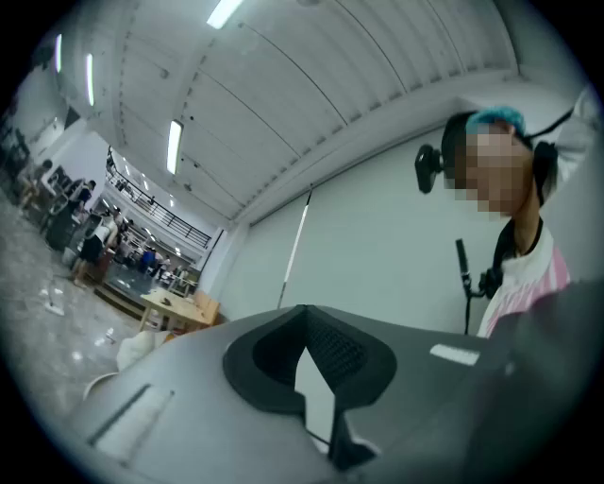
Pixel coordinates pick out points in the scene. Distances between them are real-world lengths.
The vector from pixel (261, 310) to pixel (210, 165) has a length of 2.56 m.
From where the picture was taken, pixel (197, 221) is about 6.01 m away.
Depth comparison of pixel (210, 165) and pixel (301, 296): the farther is pixel (210, 165).
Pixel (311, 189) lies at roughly 1.85 m from the camera.
